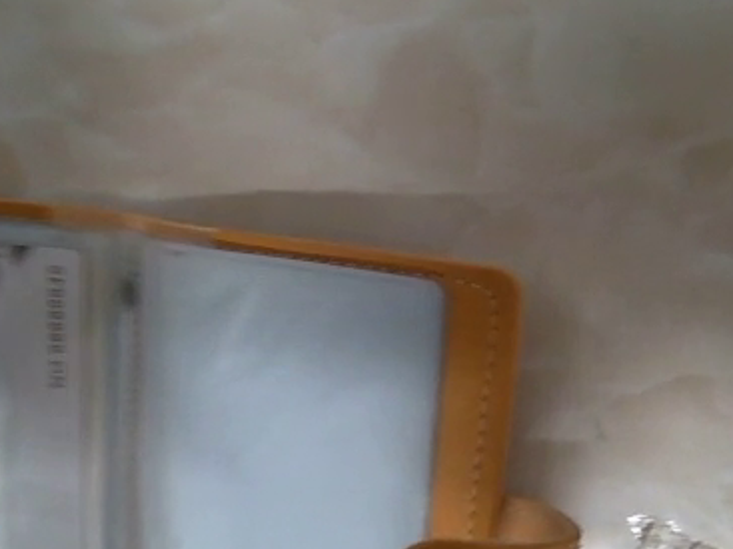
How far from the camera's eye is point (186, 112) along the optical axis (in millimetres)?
156

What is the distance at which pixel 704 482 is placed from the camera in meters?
0.136

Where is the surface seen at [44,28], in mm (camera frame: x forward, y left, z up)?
(163, 65, 49)

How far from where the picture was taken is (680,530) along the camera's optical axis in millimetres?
138

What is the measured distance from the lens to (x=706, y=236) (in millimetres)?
131

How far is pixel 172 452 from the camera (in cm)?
15.2

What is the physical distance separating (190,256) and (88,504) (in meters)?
0.057

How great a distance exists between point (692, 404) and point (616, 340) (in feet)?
0.056

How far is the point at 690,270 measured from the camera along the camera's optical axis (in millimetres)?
133

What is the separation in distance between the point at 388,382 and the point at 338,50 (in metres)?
0.061

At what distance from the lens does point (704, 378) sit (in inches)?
5.28

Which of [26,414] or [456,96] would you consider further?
[26,414]

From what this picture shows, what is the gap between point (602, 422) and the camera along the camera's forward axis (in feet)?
0.459

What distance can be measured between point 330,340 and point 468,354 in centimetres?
2.4

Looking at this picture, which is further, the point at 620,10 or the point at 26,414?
the point at 26,414

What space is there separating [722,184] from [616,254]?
0.020 m

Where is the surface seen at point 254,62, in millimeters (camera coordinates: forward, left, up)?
(151, 21, 40)

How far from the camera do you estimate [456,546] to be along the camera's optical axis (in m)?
0.105

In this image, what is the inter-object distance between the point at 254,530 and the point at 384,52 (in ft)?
0.301

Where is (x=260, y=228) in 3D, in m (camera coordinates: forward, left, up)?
(0.155, 0.020, 0.009)
